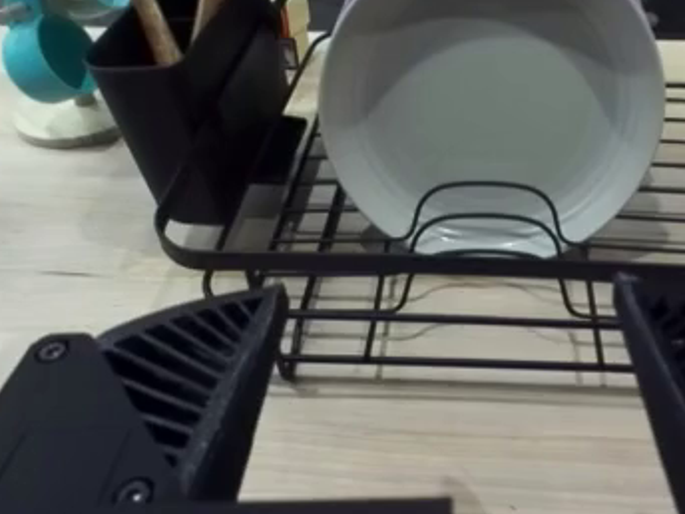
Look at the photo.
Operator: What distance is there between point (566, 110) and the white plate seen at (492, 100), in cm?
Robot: 3.9 centimetres
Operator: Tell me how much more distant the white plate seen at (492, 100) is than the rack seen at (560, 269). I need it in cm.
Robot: 10.5 centimetres
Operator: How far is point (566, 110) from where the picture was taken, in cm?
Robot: 36.9 centimetres
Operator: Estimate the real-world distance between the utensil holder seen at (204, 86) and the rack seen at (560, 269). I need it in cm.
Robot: 20.1 centimetres
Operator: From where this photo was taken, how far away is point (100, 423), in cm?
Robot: 13.3 centimetres
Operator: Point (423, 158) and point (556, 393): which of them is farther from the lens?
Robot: point (423, 158)
